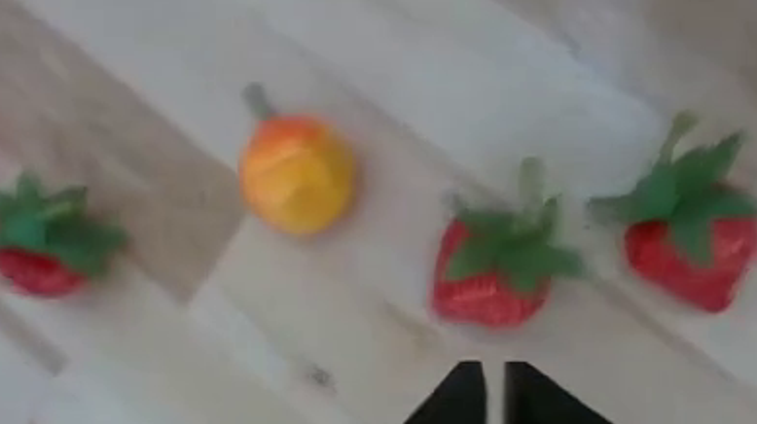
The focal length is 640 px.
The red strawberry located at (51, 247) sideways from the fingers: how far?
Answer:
The left-right offset of the red strawberry located at (51, 247) with respect to the end effector is 12.3cm left.
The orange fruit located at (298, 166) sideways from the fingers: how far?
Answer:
The left-right offset of the orange fruit located at (298, 166) with respect to the end effector is 4.7cm left.
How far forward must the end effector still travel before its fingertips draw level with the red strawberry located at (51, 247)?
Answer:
Measured along the approach axis, the fingertips are short of the red strawberry located at (51, 247) by 7.9cm.
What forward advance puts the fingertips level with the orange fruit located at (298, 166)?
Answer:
The forward distance from the fingertips along the gripper's axis to the orange fruit located at (298, 166) is 7.0cm.
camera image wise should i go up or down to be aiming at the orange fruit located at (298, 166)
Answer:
Aiming the end effector at the orange fruit located at (298, 166) requires, in the camera image, a move up.
